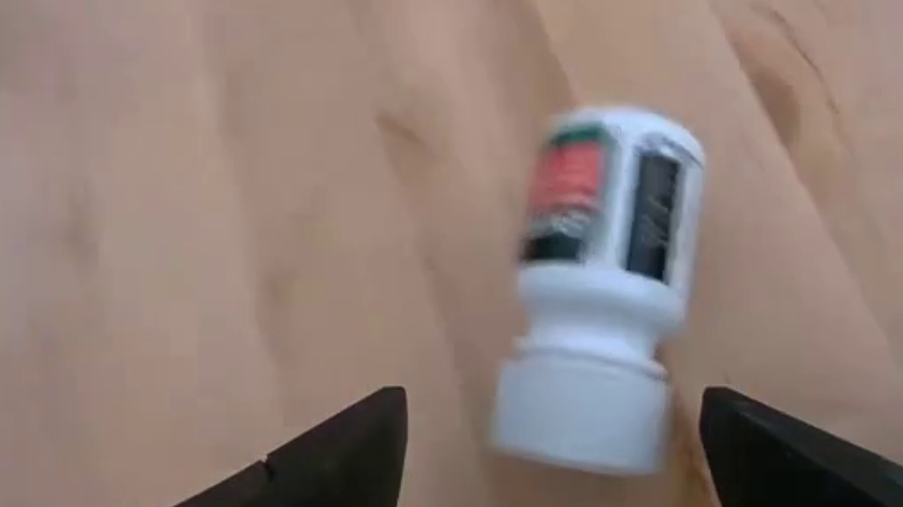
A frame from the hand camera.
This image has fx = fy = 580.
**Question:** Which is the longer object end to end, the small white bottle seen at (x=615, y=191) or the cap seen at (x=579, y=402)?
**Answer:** bigger is the small white bottle

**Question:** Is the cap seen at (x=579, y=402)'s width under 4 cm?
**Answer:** yes

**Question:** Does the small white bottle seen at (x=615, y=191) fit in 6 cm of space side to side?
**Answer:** yes

